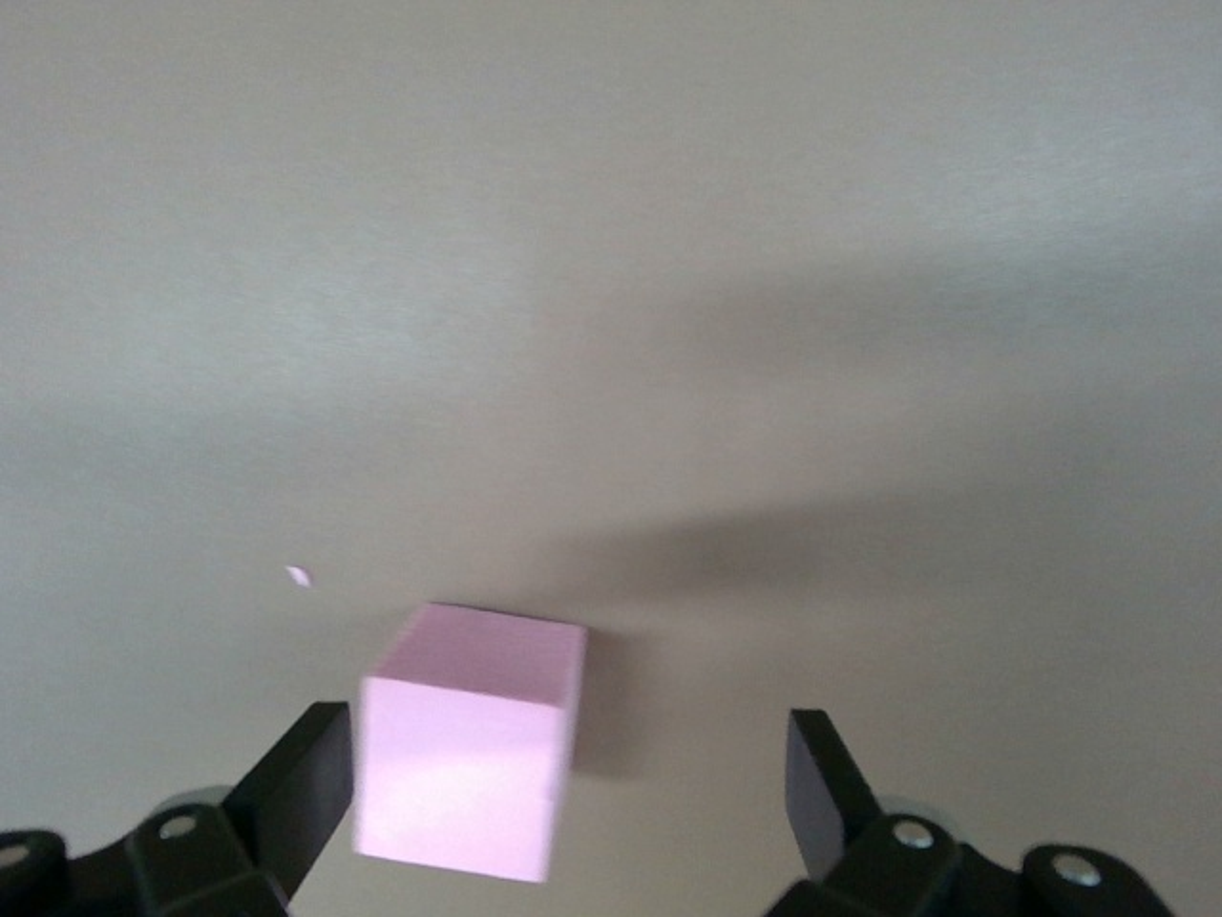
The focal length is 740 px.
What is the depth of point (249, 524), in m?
0.27
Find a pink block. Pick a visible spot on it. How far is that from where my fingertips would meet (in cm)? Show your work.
Where the fingertips would meet: at (570, 746), depth ~ 16.4 cm
Pink block: at (468, 707), depth ~ 22.1 cm
Forward = object depth - fingertip depth = 22.1 - 16.4 = 5.7 cm
Right of the fingertips ~ -3.4 cm
Down from the fingertips ~ 1.0 cm
Straight-line distance = sqrt(forward**2 + right**2 + down**2) = sqrt(5.7**2 + (-3.4)**2 + 1.0**2) = 6.7 cm
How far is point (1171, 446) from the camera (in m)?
0.25
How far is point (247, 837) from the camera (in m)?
0.11
